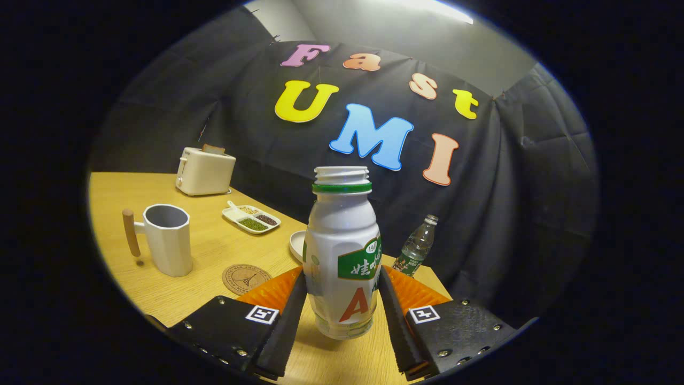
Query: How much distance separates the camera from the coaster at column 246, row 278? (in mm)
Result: Looks like 229 millimetres.
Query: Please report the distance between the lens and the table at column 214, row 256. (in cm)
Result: Depth: 25.0 centimetres.
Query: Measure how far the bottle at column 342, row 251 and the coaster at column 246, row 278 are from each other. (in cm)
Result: That's roughly 24.2 centimetres.
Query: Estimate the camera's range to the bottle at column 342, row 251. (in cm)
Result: Roughly 9.7 centimetres from the viewpoint.
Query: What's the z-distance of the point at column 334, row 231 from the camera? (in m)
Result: Looks like 0.099 metres.
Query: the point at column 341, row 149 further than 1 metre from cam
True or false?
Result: False
